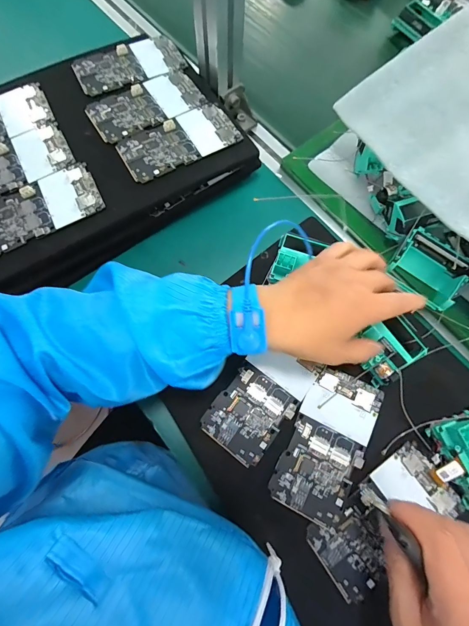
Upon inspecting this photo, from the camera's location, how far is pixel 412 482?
1.014 feet

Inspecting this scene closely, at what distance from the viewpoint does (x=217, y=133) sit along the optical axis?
36.6 centimetres

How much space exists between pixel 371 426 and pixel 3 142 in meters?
0.494

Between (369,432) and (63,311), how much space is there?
0.948 ft

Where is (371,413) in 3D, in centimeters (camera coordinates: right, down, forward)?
(12.9, 9.4, 32.1)

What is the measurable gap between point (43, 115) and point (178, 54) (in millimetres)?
184

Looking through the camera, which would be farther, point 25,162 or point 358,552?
point 25,162

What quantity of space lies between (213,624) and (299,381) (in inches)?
7.37

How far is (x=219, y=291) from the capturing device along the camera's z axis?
10.39 inches

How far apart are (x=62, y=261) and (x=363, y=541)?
39.0 cm

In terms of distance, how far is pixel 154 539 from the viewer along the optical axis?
0.225m

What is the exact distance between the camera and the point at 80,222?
0.334 metres

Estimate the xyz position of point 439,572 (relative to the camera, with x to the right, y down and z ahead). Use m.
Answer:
(0.119, 0.151, 0.204)

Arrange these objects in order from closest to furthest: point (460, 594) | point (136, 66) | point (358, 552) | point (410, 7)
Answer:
point (460, 594) < point (358, 552) < point (136, 66) < point (410, 7)

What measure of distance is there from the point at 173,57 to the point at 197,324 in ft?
1.225

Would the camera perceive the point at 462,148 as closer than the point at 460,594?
No

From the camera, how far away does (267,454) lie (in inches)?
12.35

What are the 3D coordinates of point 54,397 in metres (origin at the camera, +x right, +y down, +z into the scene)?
(-0.142, 0.066, 0.259)

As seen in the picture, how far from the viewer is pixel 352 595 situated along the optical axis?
0.288m

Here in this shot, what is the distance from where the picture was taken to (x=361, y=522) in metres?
0.301

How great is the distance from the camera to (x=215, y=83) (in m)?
0.396

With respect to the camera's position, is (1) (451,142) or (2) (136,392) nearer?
(2) (136,392)

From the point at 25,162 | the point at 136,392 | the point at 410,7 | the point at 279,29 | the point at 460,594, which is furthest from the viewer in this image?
the point at 279,29
